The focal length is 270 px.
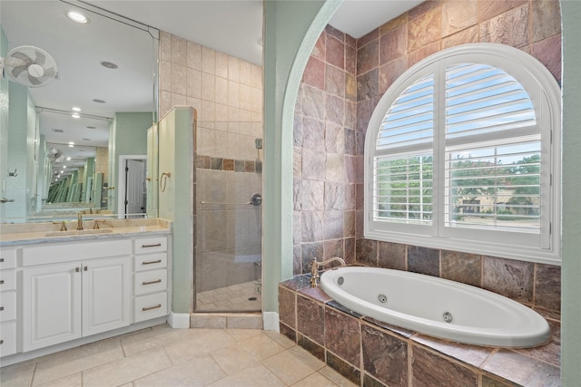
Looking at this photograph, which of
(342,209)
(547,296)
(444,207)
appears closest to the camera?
(547,296)

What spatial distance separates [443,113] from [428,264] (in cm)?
127

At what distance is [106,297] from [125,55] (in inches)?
85.4

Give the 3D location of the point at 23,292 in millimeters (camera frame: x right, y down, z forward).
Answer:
(-1753, 649, 1771)

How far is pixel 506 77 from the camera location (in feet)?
6.21

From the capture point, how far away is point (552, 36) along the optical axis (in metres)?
1.72

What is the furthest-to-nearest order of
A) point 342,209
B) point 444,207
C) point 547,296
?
point 342,209
point 444,207
point 547,296

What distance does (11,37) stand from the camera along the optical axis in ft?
6.78

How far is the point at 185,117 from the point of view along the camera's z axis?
7.74 feet

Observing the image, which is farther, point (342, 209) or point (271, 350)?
point (342, 209)

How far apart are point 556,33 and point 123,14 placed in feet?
10.9

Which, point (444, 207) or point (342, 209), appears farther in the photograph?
point (342, 209)

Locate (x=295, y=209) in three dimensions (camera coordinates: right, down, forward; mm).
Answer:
(44, 144, 2385)

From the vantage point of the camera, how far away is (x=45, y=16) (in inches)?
84.7

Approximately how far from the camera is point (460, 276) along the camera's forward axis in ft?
6.95

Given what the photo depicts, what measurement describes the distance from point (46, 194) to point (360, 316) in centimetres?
260

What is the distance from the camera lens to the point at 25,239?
1.78 m

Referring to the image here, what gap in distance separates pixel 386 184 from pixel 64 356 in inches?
114

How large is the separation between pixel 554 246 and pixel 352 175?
5.40ft

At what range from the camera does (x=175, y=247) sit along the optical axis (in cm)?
236

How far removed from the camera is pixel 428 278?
2164 millimetres

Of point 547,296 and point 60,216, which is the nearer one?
point 547,296

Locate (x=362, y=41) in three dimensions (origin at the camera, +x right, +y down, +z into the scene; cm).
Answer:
(77, -162, 288)
